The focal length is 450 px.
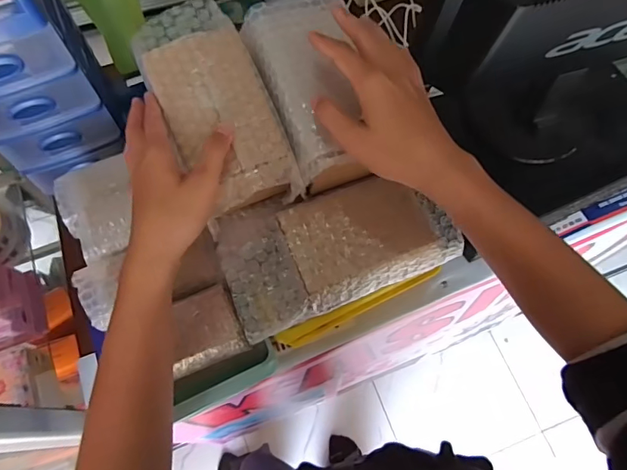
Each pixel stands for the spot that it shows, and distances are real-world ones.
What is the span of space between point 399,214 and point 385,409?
971 millimetres

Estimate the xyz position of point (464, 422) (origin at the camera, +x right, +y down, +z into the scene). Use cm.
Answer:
(42.0, 52.1, 121.5)

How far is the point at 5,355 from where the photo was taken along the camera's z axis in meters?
0.464

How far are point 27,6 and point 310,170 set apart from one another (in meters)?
0.299

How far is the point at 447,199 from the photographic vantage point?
32.2 cm

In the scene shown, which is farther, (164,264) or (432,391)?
(432,391)

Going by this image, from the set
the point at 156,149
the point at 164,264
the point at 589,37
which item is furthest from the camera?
the point at 589,37

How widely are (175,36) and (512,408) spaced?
120.6 centimetres

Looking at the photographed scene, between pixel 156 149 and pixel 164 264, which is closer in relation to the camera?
pixel 164 264

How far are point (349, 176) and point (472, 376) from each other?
1.007m

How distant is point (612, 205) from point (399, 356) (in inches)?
17.84

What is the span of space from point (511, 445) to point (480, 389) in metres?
0.161

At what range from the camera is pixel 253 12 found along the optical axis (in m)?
0.403

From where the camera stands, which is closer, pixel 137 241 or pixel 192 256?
pixel 137 241

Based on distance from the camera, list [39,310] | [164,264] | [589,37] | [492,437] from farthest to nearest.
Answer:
1. [492,437]
2. [39,310]
3. [589,37]
4. [164,264]

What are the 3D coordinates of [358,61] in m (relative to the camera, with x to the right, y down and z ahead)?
(0.033, -0.125, 0.327)

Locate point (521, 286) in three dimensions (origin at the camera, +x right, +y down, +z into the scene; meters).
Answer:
(0.160, 0.039, 0.337)

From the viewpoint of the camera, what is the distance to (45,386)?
1.689ft

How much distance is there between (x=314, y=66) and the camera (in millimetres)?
389

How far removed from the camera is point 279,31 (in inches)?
15.54

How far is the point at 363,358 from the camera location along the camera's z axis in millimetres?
757

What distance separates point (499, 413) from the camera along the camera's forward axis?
119.0cm

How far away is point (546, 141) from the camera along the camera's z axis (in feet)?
1.954
